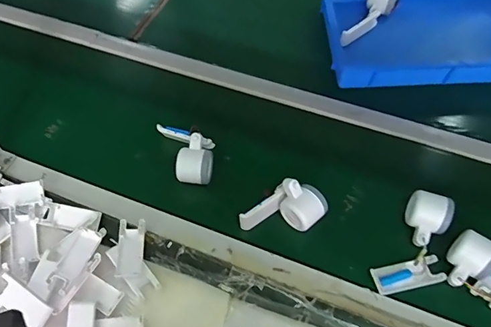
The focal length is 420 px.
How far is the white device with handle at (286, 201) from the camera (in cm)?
66.9
